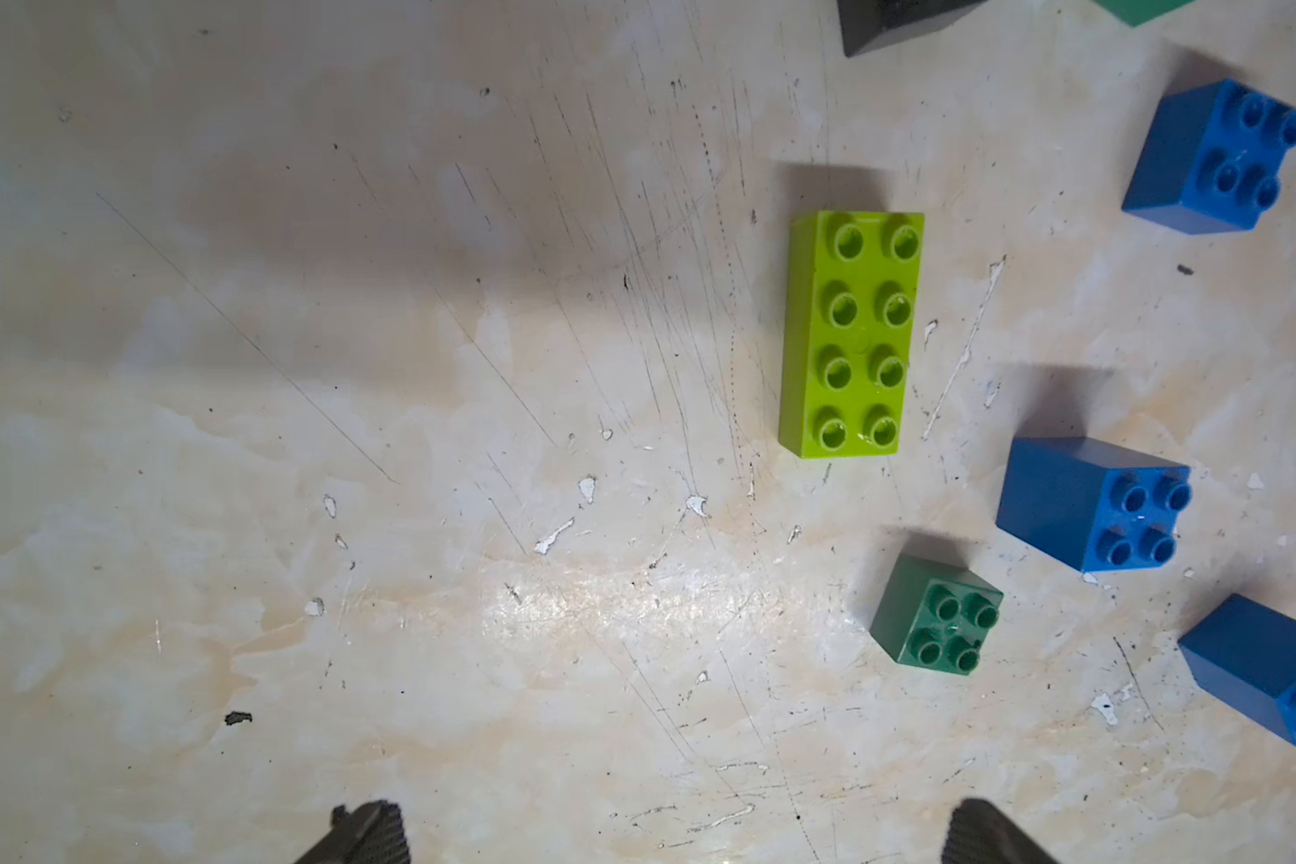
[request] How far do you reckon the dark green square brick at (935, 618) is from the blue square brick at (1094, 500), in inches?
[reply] roughly 2.3 in
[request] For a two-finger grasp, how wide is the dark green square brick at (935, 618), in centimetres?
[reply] 3.7 cm
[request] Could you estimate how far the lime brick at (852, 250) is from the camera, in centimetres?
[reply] 15.8 cm.
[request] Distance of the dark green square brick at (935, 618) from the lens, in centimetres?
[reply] Somewhere near 20.0 cm.
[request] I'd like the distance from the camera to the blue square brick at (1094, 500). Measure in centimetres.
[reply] I'd say 18.0 cm.
